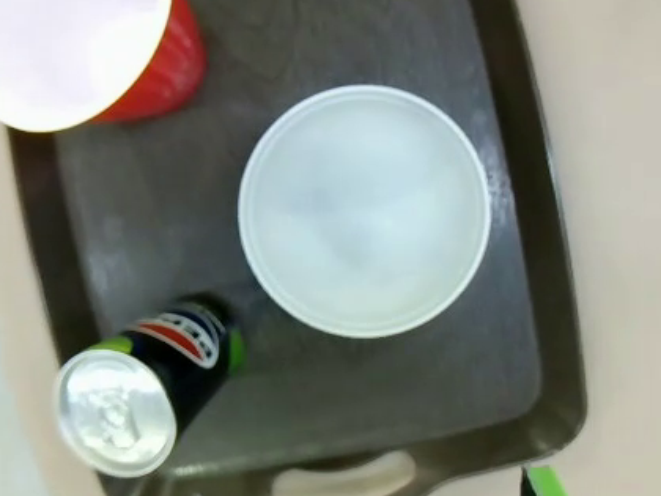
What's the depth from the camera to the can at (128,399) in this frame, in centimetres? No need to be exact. around 20 centimetres
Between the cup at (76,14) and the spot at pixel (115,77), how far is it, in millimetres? around 31 millimetres
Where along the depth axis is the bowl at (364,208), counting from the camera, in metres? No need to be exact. around 0.28 metres
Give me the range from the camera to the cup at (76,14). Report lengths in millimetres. around 186 millimetres
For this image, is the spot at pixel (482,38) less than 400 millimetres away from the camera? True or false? true
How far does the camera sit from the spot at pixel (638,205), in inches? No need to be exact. around 12 inches
